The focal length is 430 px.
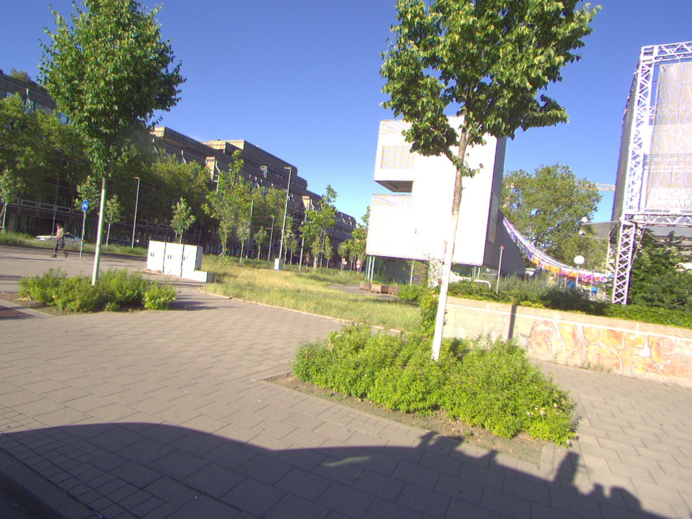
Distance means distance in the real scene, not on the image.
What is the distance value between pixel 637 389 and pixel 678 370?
4.01 ft

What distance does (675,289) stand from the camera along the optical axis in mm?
13307

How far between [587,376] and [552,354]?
94 cm

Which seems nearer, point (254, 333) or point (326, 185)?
point (254, 333)

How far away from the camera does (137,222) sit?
70719mm

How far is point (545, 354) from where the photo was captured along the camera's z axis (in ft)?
26.8

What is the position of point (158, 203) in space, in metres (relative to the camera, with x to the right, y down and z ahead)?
(-30.07, -8.58, 67.39)

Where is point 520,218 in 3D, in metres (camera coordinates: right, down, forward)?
(30.60, -6.94, 76.90)

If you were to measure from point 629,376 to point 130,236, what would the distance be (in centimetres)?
8337

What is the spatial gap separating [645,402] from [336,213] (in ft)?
110

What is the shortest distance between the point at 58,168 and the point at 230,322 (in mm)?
60994

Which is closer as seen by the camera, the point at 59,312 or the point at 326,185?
the point at 59,312

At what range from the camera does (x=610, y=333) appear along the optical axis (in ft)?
25.3

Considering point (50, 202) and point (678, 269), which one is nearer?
point (678, 269)

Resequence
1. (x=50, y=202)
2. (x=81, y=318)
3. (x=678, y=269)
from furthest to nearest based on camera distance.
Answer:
(x=50, y=202), (x=678, y=269), (x=81, y=318)

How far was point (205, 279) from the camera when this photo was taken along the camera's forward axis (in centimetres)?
1809

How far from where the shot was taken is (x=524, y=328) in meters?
8.36

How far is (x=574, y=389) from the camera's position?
614 centimetres

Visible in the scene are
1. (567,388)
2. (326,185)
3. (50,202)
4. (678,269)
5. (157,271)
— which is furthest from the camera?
(50,202)

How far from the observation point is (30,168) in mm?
47338

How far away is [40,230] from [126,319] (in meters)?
77.1

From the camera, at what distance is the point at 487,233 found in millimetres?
32388

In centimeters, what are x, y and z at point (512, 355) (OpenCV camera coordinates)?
(216, 121, 565)
